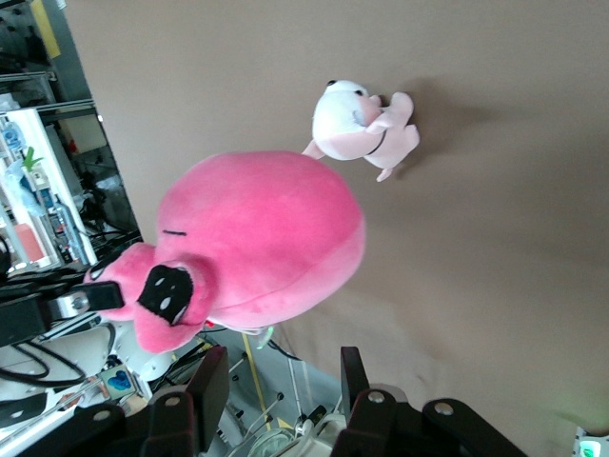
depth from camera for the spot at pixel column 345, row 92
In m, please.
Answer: Around 0.513 m.
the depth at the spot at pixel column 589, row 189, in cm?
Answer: Looks like 48.2 cm.
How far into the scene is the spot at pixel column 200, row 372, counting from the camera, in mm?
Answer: Somewhere near 136 mm.
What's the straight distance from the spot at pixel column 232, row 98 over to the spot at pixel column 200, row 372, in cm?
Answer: ~85.3 cm
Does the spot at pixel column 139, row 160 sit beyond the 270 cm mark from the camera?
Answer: no
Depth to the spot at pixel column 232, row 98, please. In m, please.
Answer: I'd estimate 0.891 m.
